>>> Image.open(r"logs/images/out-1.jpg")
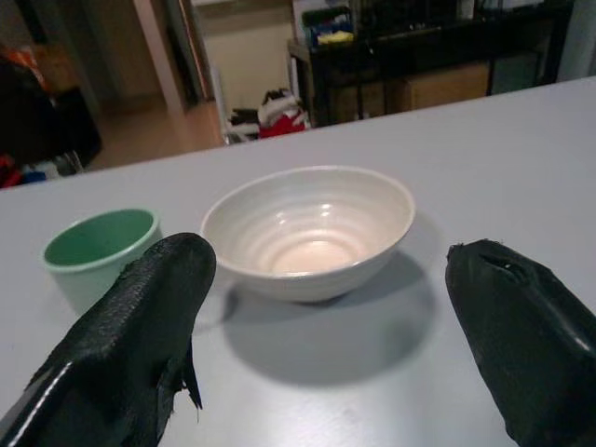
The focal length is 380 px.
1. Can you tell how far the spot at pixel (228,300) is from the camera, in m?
around 0.297 m
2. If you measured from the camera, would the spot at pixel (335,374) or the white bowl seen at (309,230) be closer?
the spot at pixel (335,374)
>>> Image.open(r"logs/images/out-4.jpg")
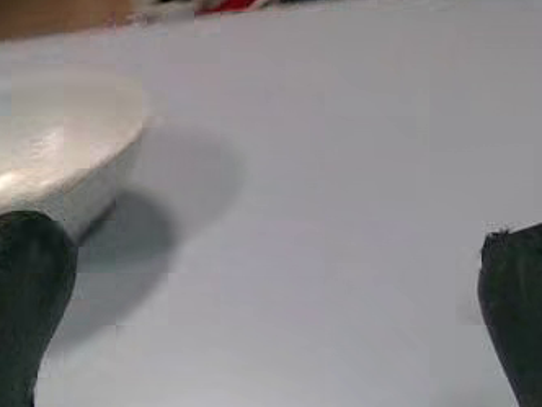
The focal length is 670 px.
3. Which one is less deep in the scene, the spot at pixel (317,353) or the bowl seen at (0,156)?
the spot at pixel (317,353)
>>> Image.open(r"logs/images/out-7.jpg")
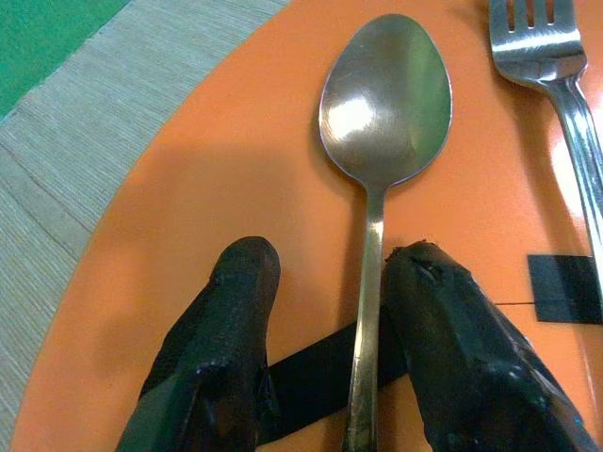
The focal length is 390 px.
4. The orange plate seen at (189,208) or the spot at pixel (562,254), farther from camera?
the orange plate seen at (189,208)
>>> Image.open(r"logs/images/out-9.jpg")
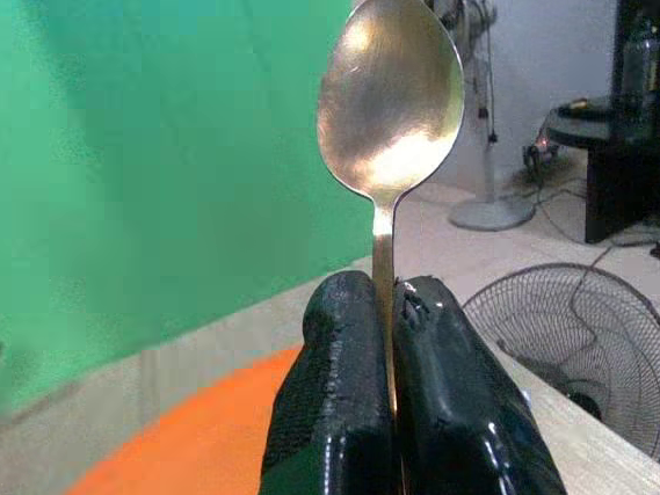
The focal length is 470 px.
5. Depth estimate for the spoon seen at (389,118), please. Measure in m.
around 0.119 m
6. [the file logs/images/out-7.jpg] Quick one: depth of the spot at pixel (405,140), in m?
around 0.111 m
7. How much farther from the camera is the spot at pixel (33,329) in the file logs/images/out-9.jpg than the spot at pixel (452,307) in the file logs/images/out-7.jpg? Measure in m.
0.292 m
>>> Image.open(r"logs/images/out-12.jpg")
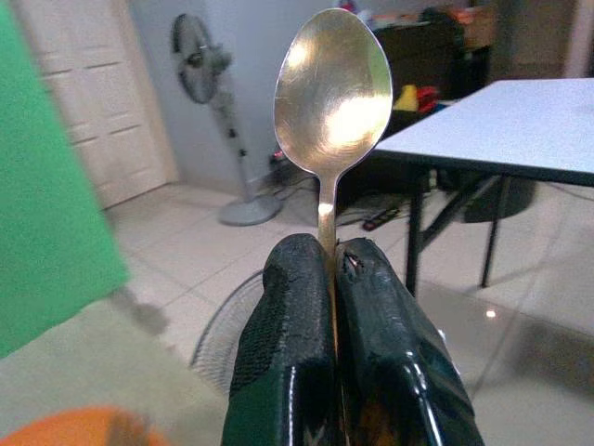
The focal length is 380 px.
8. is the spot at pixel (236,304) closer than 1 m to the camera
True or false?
true
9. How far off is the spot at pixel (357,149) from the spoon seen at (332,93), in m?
around 0.020 m
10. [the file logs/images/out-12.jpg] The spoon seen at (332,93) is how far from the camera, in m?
around 0.120 m
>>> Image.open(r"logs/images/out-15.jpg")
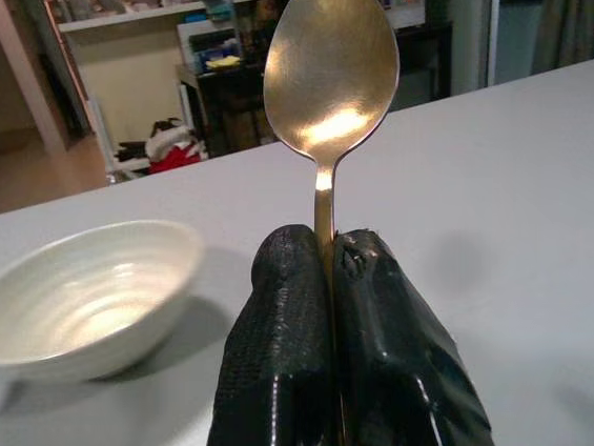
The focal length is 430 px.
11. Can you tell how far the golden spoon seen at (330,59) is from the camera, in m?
around 0.125 m
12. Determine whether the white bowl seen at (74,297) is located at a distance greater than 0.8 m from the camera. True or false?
false
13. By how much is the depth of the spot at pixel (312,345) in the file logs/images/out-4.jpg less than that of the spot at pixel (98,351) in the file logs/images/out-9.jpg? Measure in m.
0.118 m
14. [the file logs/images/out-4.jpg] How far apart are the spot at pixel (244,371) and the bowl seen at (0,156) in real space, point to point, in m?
around 0.218 m
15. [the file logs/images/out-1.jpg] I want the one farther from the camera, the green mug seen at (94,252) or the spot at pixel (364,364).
the green mug seen at (94,252)
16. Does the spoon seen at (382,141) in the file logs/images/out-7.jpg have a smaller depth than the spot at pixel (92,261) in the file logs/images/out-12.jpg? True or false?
true
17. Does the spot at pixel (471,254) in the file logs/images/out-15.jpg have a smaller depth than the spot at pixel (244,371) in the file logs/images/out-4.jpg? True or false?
false
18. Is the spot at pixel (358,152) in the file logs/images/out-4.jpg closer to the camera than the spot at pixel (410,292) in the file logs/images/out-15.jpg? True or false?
false
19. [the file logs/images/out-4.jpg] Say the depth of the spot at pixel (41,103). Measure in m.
around 0.394 m
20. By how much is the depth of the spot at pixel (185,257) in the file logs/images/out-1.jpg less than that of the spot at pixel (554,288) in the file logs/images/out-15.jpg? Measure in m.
0.220 m
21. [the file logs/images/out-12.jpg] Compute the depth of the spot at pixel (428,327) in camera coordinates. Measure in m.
around 0.063 m
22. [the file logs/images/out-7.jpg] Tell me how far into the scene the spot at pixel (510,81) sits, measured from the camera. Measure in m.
around 0.117 m
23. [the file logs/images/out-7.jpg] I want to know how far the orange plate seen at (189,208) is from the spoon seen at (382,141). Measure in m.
around 0.063 m
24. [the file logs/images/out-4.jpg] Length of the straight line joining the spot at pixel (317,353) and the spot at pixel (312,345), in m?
around 0.005 m
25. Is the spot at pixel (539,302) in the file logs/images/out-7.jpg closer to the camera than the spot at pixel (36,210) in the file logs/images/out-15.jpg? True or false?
true
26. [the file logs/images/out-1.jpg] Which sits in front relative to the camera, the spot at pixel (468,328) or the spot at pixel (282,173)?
the spot at pixel (468,328)
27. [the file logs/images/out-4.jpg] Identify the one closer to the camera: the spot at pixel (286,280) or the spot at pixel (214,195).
the spot at pixel (286,280)
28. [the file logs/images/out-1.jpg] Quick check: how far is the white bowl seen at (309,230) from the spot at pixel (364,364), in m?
around 0.133 m
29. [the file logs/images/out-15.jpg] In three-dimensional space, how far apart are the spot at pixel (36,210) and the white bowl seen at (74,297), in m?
around 0.351 m
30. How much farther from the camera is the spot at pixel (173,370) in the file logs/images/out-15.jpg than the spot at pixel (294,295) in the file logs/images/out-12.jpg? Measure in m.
0.222 m
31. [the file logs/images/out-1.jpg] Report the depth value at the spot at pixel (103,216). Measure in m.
around 0.295 m
